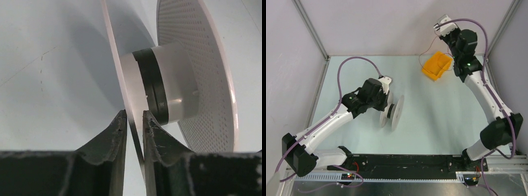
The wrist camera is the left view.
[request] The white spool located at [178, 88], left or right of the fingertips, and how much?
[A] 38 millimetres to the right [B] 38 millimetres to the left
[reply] A
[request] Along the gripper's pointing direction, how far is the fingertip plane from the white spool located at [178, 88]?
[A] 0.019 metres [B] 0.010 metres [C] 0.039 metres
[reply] C
